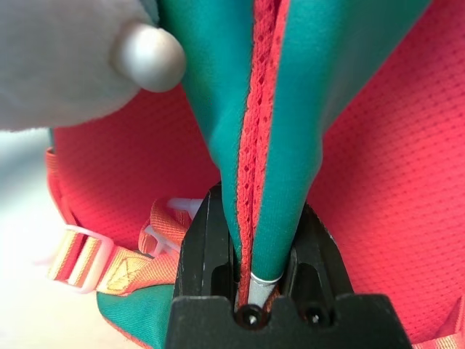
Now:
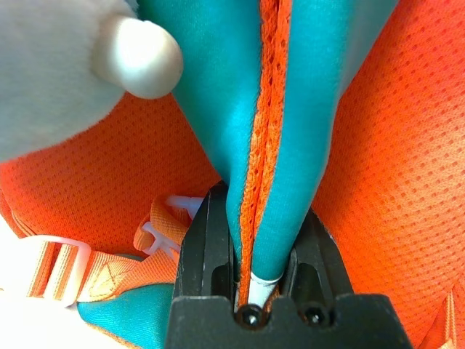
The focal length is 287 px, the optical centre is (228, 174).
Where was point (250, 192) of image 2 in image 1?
moved
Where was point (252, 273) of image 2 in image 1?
moved
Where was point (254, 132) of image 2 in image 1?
moved
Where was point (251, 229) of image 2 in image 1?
moved
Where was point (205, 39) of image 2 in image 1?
moved
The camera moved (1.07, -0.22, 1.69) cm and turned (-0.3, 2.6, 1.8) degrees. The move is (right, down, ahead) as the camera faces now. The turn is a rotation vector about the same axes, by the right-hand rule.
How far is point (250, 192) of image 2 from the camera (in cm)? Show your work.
Same point in image 1: it moved, so can't triangulate
Estimated depth ≈ 8.0 cm
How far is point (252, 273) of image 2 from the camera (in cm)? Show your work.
Same point in image 1: it moved, so can't triangulate
Estimated depth ≈ 8.8 cm
